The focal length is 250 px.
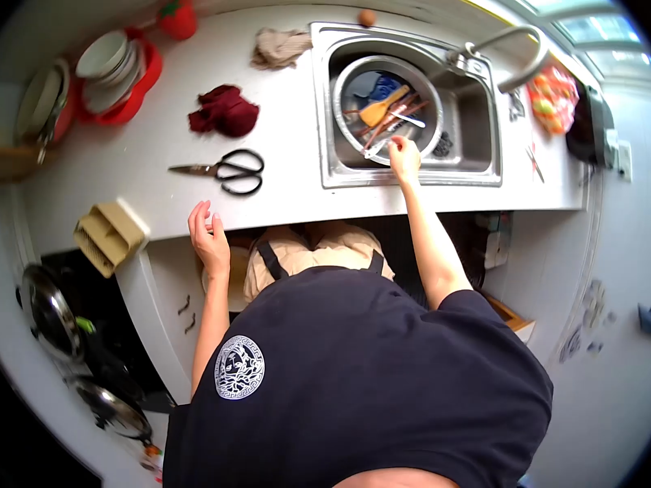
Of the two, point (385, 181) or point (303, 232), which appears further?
point (303, 232)

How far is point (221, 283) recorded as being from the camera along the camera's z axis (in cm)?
41.6

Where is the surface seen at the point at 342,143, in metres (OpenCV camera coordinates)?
(0.056, -0.315, 0.744)

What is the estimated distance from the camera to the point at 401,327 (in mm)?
206

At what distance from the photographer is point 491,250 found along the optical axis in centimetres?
132.8

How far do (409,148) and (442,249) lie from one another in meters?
0.233

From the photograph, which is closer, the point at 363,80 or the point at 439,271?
the point at 439,271

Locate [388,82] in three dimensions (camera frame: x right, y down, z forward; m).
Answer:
(0.192, -0.480, 0.615)

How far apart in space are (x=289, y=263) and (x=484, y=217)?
1.353 meters

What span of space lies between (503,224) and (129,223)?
1.794 meters

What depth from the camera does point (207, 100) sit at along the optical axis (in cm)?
42.9

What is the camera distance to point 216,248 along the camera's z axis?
1.374 ft

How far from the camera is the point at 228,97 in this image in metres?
0.420

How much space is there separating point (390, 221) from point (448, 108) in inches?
19.16

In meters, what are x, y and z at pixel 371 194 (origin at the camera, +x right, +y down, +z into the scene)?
(0.109, -0.118, 0.578)

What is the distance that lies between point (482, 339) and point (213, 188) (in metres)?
0.550

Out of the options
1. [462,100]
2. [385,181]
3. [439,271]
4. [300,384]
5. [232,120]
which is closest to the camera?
[300,384]

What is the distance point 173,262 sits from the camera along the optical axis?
3.034 feet

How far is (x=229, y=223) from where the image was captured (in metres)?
0.539

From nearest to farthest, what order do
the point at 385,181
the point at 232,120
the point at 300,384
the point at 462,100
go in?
the point at 300,384, the point at 232,120, the point at 385,181, the point at 462,100

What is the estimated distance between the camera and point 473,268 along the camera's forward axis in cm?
154.3

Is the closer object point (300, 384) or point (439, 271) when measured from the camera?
point (300, 384)

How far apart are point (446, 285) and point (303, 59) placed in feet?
1.782
